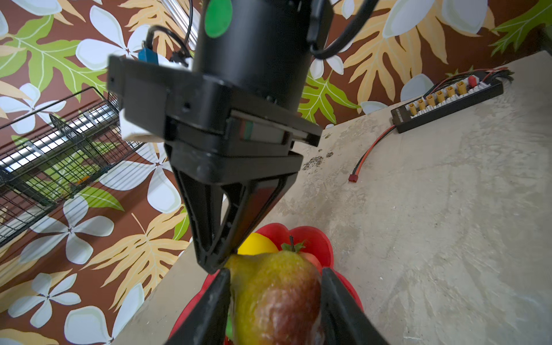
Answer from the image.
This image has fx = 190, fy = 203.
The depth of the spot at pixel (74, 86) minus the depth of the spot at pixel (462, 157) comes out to 9 inches.
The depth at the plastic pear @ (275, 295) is 3 inches.
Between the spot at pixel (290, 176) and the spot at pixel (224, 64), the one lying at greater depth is the spot at pixel (290, 176).
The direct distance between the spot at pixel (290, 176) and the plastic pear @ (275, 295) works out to 2 inches.
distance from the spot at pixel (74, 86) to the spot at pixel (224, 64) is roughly 25 inches
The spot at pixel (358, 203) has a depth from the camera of 12 inches.
